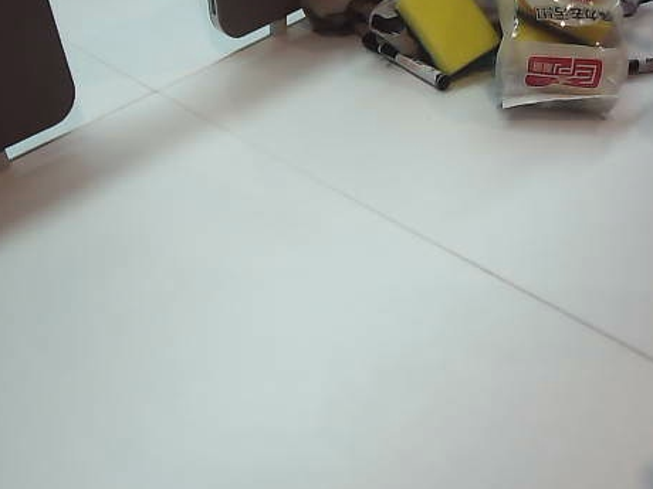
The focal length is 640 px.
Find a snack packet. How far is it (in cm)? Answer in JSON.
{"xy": [560, 23], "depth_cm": 63.9}
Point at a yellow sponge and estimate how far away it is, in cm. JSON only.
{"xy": [449, 17], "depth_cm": 72.5}
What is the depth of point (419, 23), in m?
0.72
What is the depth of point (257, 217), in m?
0.59
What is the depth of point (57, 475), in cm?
41.9
